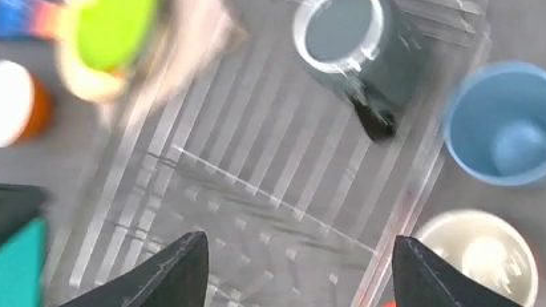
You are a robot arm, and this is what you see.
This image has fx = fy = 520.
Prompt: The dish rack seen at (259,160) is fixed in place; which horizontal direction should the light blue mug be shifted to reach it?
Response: left

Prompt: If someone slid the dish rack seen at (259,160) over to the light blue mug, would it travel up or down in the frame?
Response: up

